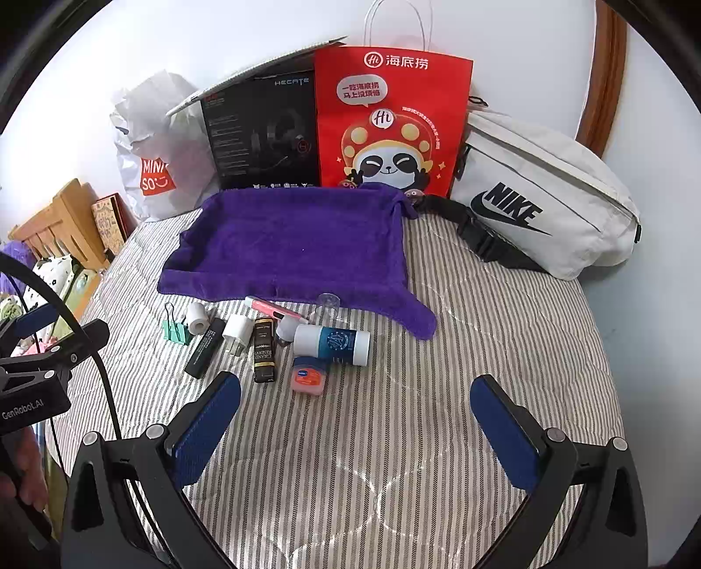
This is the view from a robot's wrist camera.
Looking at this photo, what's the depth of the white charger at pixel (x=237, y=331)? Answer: 27.5 centimeters
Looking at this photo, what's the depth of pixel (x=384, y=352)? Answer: 28.8 centimeters
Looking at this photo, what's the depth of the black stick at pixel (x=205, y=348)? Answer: 27.6 centimeters
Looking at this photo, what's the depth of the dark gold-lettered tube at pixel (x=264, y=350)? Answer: 27.7 centimeters
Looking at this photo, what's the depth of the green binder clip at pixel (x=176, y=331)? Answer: 28.5 centimeters
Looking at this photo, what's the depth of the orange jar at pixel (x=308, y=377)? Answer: 25.1 centimeters
